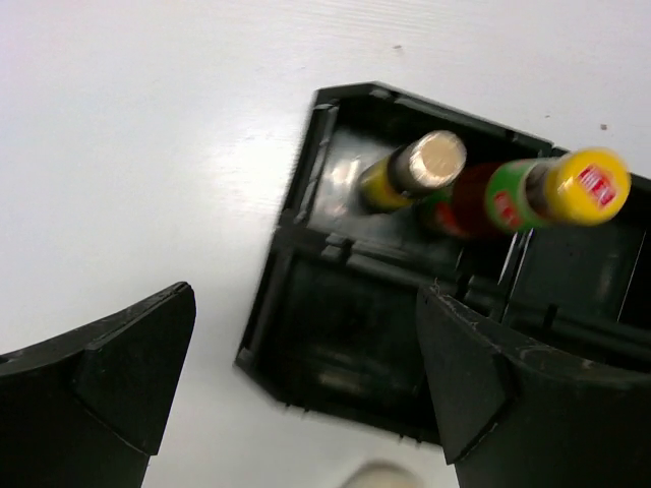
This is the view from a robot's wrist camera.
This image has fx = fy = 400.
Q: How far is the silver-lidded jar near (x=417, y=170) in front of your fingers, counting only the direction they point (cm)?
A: 8.2 cm along the approach axis.
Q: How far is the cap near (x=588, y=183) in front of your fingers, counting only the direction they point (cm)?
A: 5.0 cm along the approach axis.
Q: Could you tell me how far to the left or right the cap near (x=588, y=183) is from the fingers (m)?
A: 0.123 m right, roughly.
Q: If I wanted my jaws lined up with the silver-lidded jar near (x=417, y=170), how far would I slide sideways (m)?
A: That's 0.057 m right.
